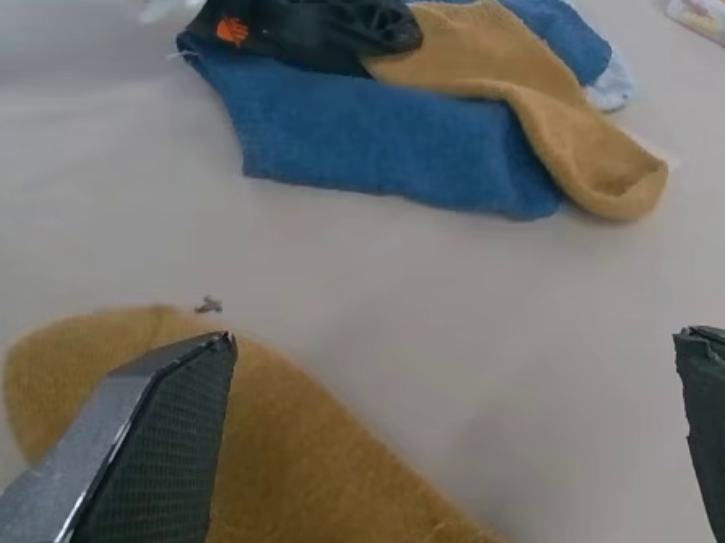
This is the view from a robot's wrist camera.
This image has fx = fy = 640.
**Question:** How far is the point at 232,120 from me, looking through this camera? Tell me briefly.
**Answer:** The distance between the lens and the point at 232,120 is 25.7 cm.

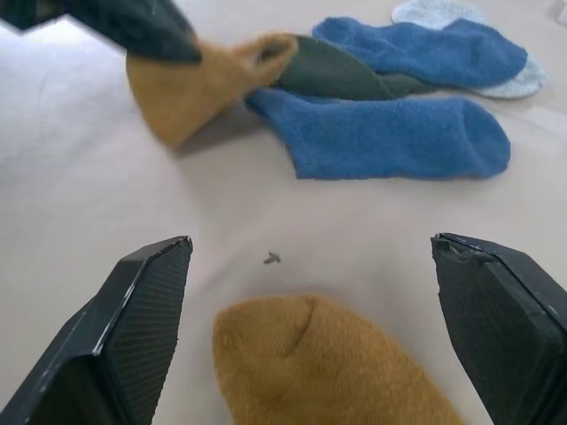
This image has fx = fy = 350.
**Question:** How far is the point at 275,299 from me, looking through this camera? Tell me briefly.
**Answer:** The distance between the lens and the point at 275,299 is 14.0 cm.

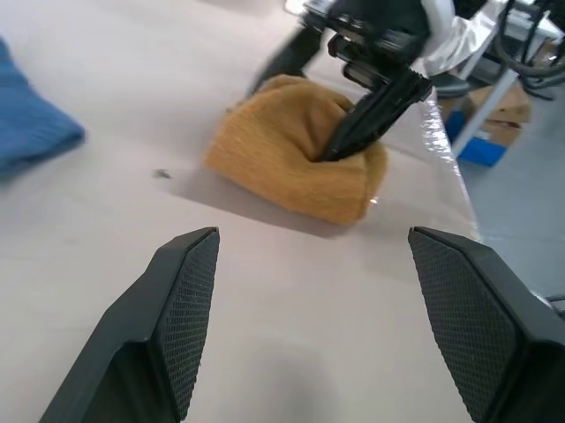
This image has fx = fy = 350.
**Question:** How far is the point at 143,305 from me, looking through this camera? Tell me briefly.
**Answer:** The distance between the lens and the point at 143,305 is 6.4 cm.

